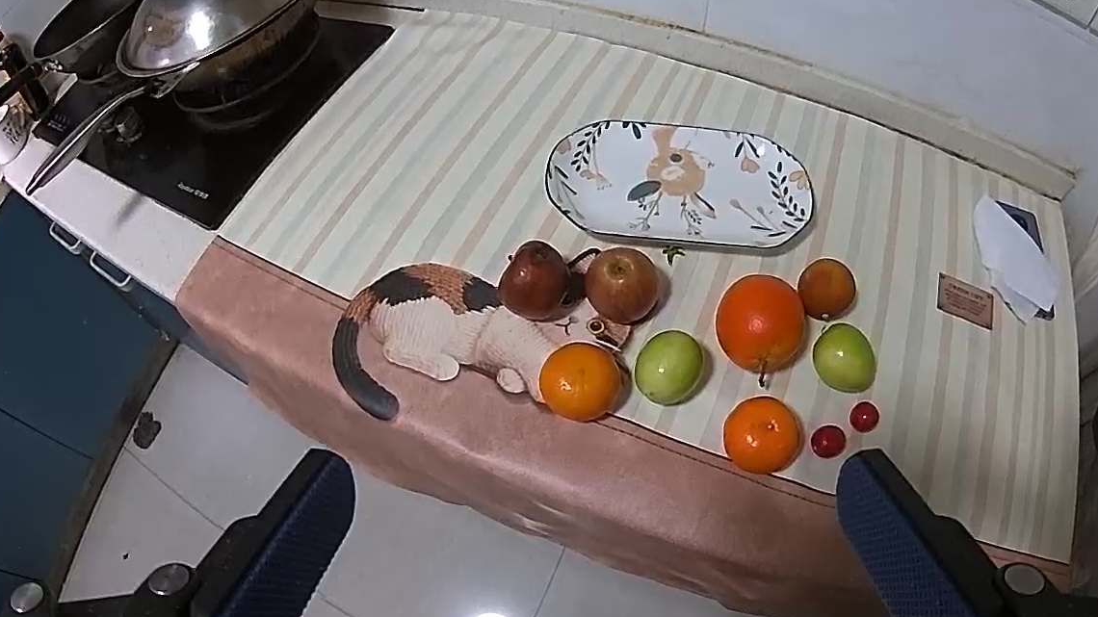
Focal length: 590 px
Q1. Which of these two is further from the camera: the patterned plate, the brown apple at [623, 285]? Tell me briefly.
A1. That would be the patterned plate.

Q2. How wide does the brown apple at [623, 285] measure? Tell me briefly.
A2. 0.066 meters or so.

Q3. Estimate the distance between the camera and the orange at [762, 433]. Tell me briefly.
A3. It's roughly 0.430 meters from the lens.

Q4. Is the width of the green apple at [671, 364] above 0.021 meters? Write 1 for yes and 0 for no.
A4. 1

Q5. What size is the patterned plate along its longest edge? Tell me briefly.
A5. That's around 0.277 meters.

